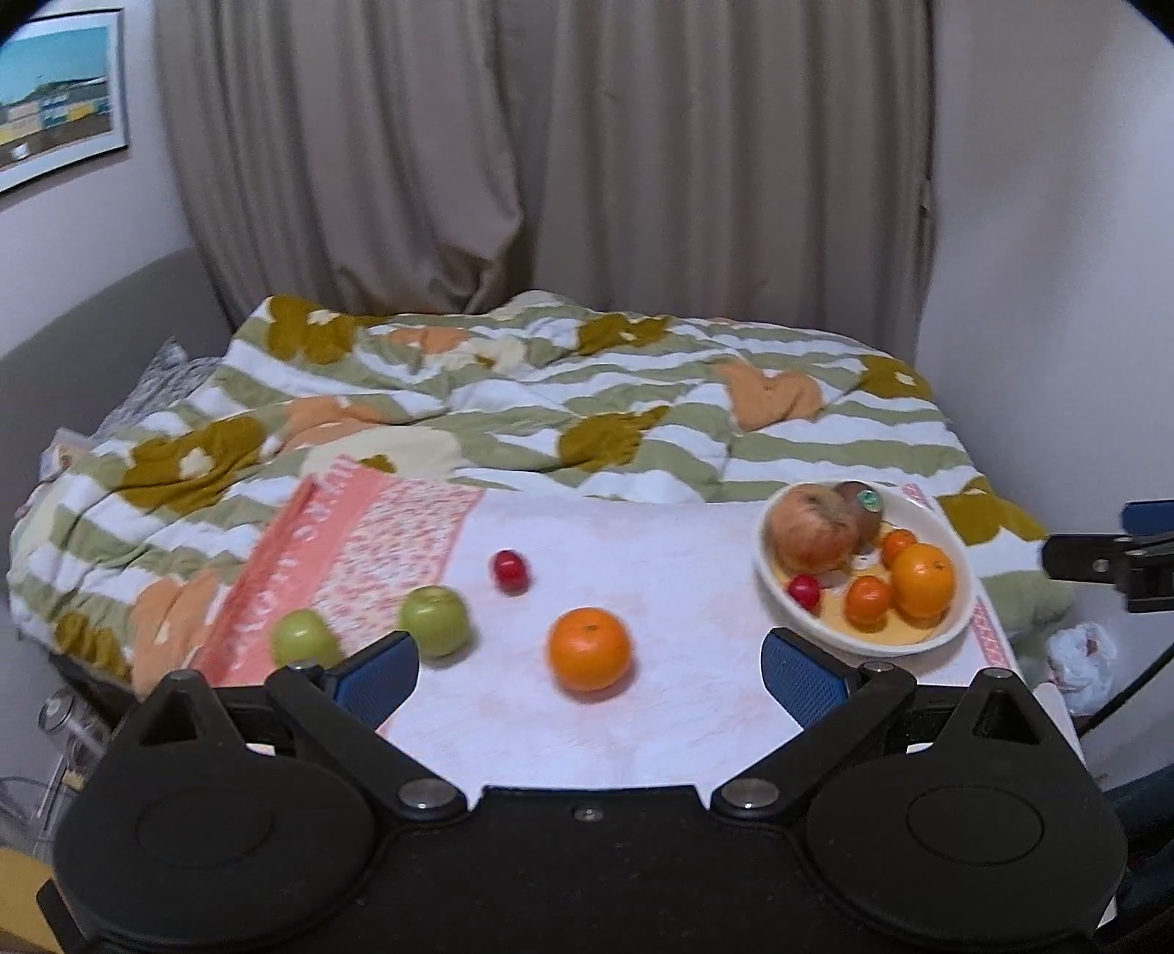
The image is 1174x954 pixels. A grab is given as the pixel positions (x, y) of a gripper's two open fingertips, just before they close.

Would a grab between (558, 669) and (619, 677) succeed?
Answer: No

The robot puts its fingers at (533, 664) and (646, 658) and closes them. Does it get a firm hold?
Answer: Yes

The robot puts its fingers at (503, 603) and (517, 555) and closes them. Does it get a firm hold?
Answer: Yes

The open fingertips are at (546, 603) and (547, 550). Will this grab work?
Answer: No

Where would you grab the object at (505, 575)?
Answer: [[481, 584], [541, 572]]

